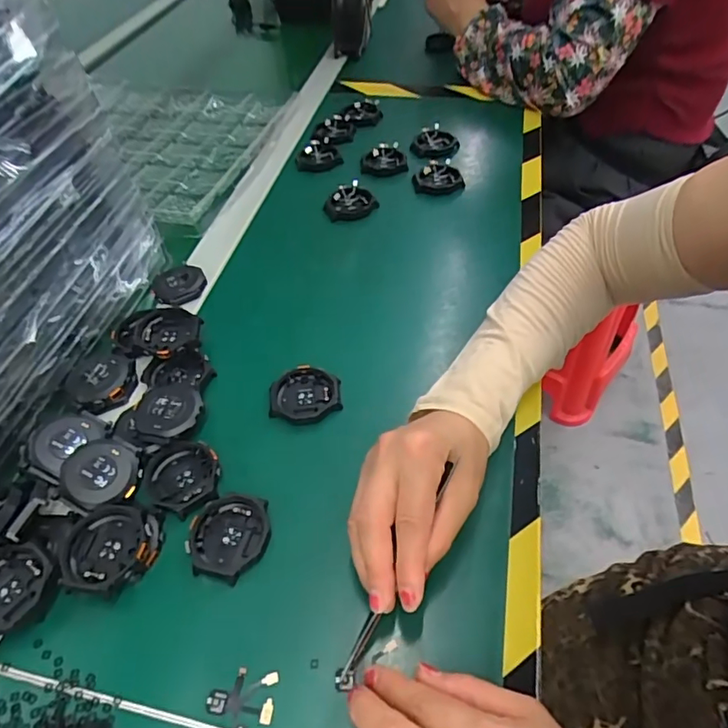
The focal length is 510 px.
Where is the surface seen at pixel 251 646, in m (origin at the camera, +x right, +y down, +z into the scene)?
(-0.063, 0.158, 0.286)

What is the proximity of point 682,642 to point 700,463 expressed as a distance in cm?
100.1

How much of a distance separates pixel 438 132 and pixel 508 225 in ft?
0.744

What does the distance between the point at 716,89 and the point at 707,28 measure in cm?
15.9

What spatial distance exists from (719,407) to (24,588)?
1.487 m

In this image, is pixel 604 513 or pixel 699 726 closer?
pixel 699 726

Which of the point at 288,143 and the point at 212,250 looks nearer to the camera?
the point at 212,250

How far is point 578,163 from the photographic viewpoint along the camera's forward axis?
0.807 m

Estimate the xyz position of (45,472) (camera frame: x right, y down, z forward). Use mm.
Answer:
(-217, 74, 348)

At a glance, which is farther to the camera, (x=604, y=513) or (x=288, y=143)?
(x=604, y=513)

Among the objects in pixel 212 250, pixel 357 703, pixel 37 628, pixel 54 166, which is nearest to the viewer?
pixel 357 703

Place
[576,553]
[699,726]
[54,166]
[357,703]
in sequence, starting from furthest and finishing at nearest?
[576,553], [54,166], [699,726], [357,703]

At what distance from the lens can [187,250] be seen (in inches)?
21.52

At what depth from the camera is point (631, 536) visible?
1.089 metres

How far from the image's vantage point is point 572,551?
1.069m

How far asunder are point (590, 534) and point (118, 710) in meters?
1.040

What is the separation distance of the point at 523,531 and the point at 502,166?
0.583 metres

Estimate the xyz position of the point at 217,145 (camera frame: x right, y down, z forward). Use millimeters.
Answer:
(-201, -299, 700)

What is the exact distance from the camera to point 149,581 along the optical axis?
315mm

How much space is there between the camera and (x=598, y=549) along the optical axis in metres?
1.072

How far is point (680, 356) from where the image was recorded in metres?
1.422

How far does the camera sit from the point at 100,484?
1.119ft

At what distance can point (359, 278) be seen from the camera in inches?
25.63
